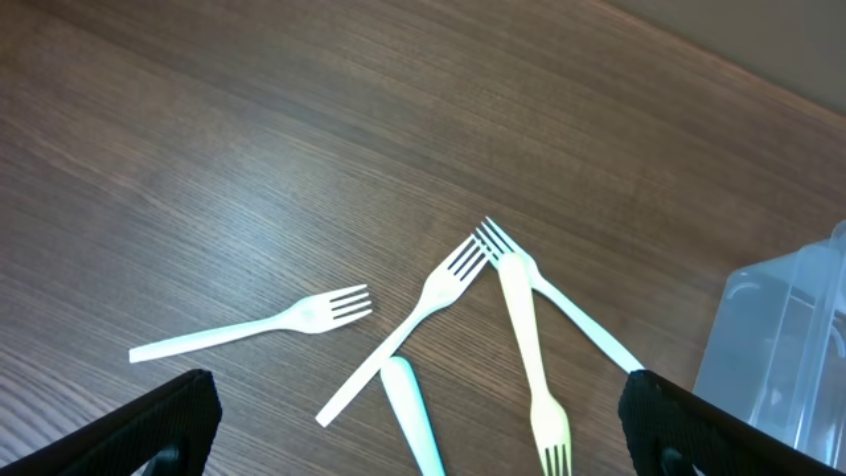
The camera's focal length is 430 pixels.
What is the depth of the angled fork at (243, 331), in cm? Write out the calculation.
Actual size ≈ 16.8 cm
Opposite edges: (130, 358), (371, 301)
Apparent size = sqrt((371 - 130)^2 + (358 - 301)^2) = 248 px
Distance from the camera = focal length * actual size / apparent size = 430 * 16.8 / 248 = 29.1 cm
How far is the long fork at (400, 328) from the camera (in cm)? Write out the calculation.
Actual size ≈ 16.1 cm
Opposite edges: (322, 407), (479, 250)
Apparent size = sqrt((479 - 322)^2 + (407 - 250)^2) = 222 px
Distance from the camera = focal length * actual size / apparent size = 430 * 16.1 / 222 = 31.2 cm
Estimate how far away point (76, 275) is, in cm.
30.3
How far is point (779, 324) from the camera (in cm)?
27.6
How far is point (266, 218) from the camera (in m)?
0.328
